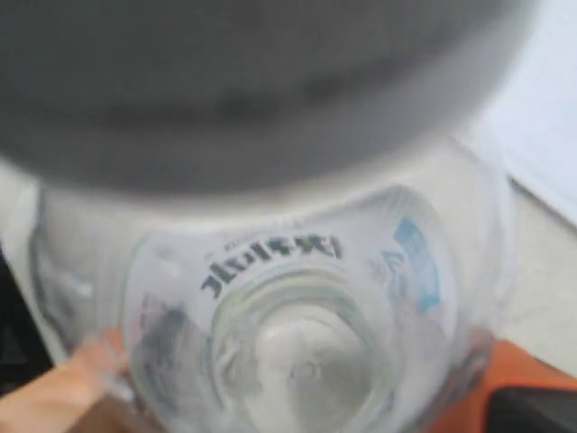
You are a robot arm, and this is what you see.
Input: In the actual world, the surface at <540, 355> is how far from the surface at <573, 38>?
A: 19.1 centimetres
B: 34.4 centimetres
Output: A
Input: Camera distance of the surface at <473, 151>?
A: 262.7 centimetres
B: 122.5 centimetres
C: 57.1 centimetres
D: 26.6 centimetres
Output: D
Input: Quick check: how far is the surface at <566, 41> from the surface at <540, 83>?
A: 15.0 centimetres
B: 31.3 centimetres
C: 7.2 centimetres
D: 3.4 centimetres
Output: D
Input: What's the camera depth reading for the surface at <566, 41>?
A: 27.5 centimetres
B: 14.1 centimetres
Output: A
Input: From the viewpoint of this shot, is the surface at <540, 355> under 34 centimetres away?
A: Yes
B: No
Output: A
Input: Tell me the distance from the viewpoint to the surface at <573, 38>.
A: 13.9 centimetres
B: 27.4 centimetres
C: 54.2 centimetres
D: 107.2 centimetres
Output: B
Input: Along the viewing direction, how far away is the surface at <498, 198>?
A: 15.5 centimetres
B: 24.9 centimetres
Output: B
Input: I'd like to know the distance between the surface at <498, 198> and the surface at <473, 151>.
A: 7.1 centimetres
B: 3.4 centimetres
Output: B
